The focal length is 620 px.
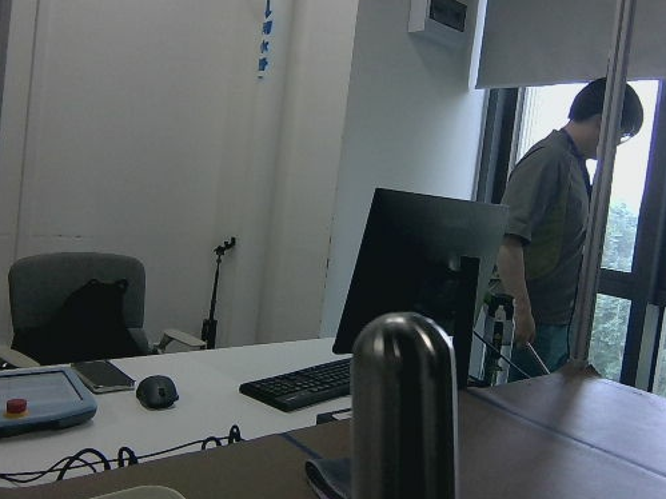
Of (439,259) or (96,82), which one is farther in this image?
(96,82)

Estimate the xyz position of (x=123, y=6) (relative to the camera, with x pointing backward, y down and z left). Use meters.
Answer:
(-2.399, -0.940, 0.806)

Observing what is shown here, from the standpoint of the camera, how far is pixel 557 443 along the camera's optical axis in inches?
36.39

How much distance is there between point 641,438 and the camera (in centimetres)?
98.8

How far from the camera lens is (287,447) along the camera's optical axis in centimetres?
81.7

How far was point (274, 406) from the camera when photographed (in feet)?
4.001

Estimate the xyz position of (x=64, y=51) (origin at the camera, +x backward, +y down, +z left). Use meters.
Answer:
(-2.291, -0.726, 0.980)

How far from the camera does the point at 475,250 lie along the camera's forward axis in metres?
1.319

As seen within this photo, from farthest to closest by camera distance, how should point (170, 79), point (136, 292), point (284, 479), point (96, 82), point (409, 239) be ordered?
point (170, 79), point (96, 82), point (136, 292), point (409, 239), point (284, 479)

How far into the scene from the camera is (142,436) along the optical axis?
1026 millimetres

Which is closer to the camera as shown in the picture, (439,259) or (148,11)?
(439,259)

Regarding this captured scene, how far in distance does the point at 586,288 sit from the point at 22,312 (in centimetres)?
152.8

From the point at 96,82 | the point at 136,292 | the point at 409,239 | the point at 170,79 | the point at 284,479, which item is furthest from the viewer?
the point at 170,79

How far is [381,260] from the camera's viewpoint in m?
1.124

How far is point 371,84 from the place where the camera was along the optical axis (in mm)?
2465

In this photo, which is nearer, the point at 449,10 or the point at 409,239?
the point at 409,239

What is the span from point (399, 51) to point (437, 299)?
1597 millimetres

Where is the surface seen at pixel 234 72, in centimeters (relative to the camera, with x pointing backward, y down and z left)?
(-274.7, -78.4, 43.6)

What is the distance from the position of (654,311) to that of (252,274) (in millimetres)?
1688

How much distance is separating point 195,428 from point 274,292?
1586 mm

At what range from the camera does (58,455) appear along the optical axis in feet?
3.041

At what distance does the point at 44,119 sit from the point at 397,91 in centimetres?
135.4

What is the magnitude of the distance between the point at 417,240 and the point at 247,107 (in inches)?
67.45
